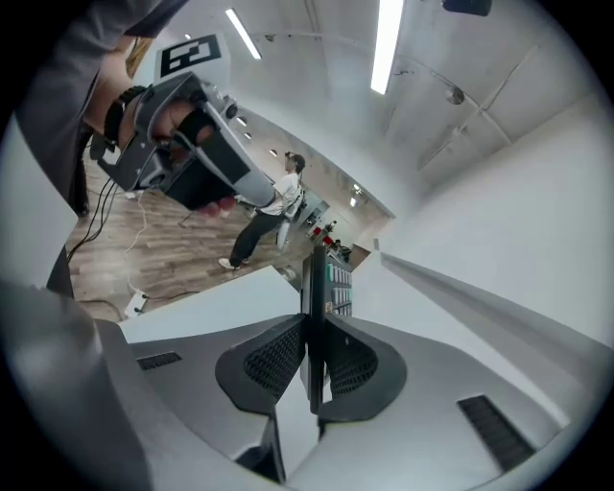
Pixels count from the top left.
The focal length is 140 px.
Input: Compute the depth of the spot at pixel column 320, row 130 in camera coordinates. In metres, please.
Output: I'd say 2.306 metres.
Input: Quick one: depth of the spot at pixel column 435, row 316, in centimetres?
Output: Estimated at 60.6 centimetres.
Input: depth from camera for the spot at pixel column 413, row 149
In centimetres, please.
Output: I'd estimate 179.3 centimetres.
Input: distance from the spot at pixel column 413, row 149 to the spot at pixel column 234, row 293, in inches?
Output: About 113.6 inches apart.
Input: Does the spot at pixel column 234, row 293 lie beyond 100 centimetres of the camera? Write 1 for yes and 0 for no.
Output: 0
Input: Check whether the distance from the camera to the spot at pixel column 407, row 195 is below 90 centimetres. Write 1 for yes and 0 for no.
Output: 0
